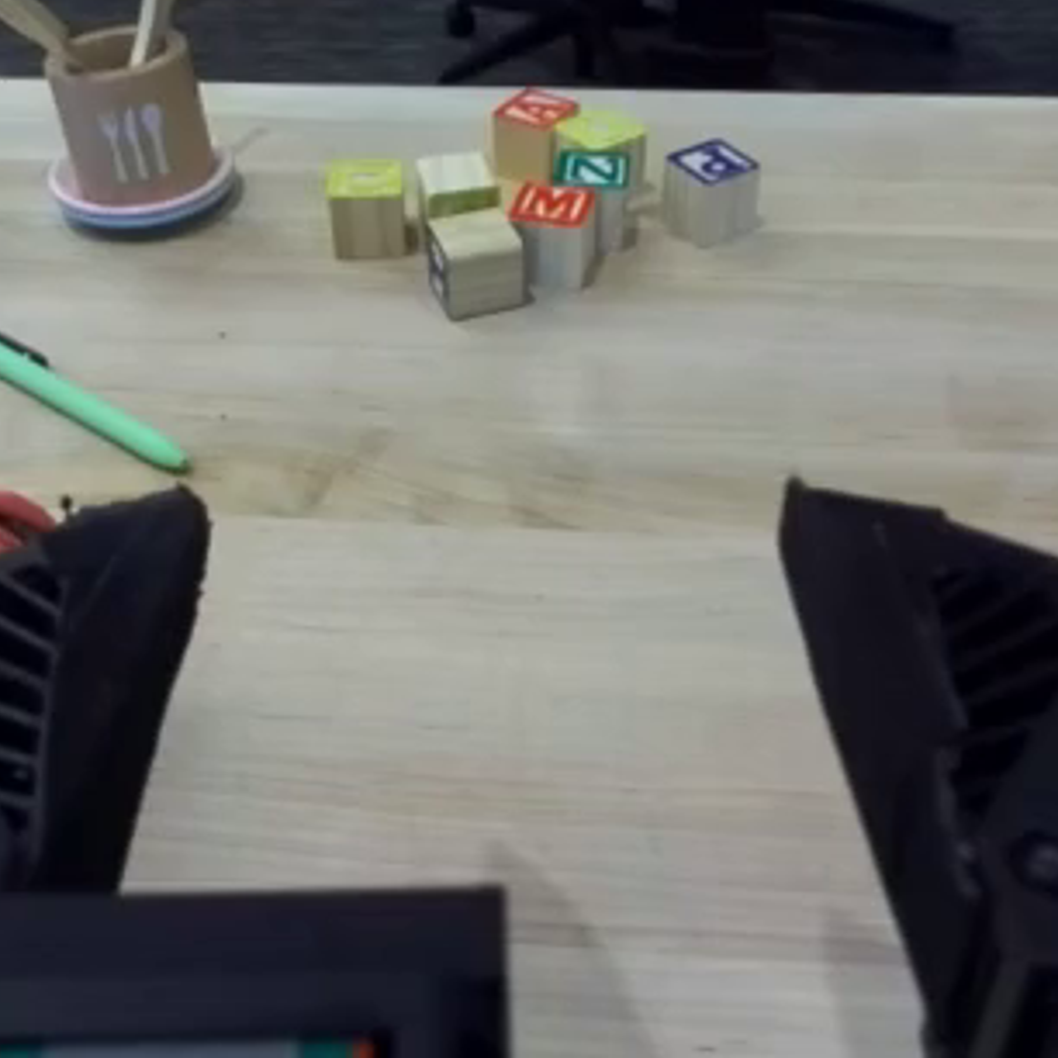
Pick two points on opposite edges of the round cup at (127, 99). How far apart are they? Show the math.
Physical span ≈ 7.7 cm
Edges: (108, 28), (155, 202)
Span in pixels = √((155 − 108)² + (202 − 28)²) = 180 px
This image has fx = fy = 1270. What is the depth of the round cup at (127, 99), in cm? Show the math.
Distance = focal length × physical span / span in pixels = 1270 × 7.7 / 180 = 54.3 cm
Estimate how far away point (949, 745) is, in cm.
12.7
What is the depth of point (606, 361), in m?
0.467
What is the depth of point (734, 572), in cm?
38.6
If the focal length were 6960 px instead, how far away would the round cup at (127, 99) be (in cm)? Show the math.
Distance = focal length × physical span / span in pixels = 6960 × 7.7 / 180 = 297.7 cm
